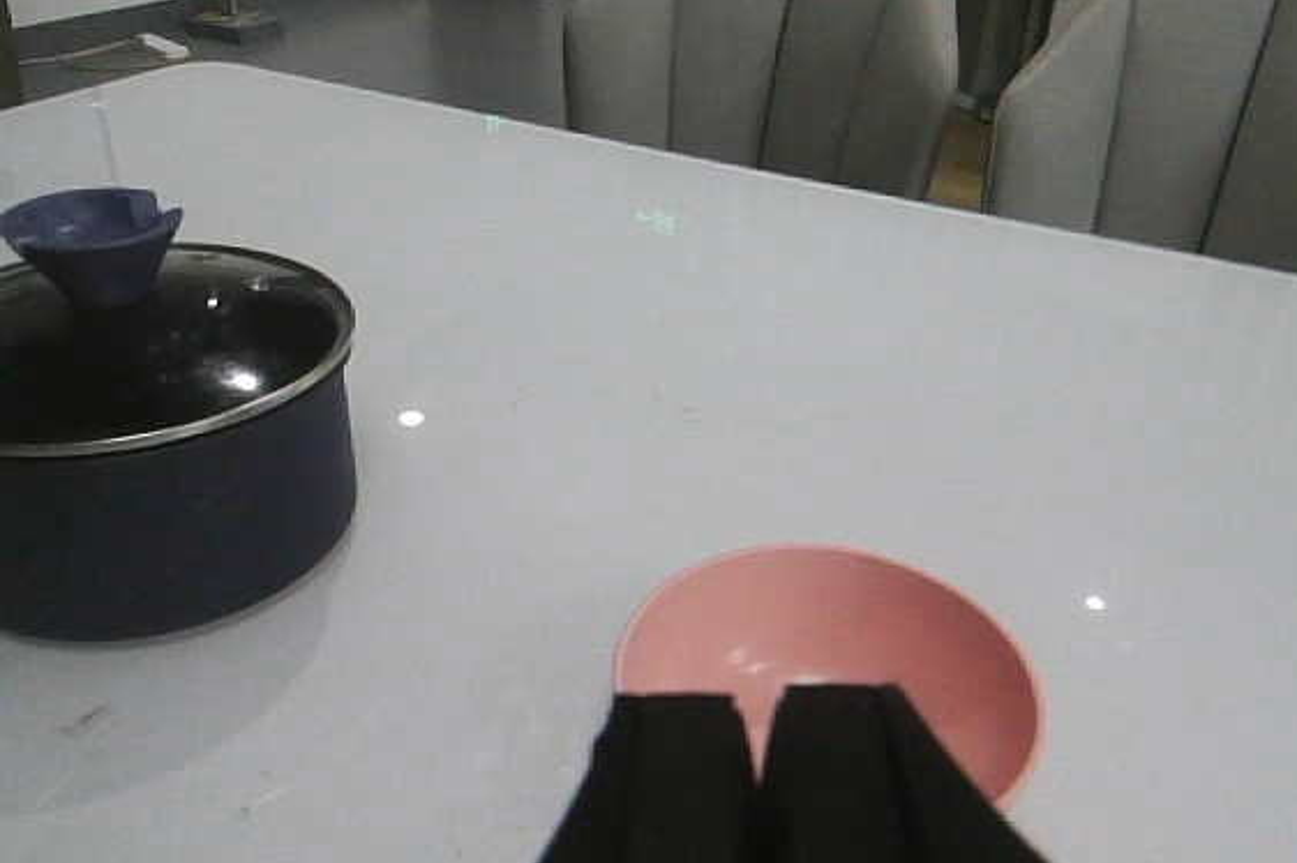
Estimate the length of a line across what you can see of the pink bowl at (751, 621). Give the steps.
Real span ~ 13.2 cm
Edges: (628, 625), (1040, 696)
Span in pixels = sqrt((1040 - 628)**2 + (696 - 625)**2) = 418 px
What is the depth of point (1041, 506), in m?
0.546
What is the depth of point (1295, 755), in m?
0.421
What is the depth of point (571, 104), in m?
1.396
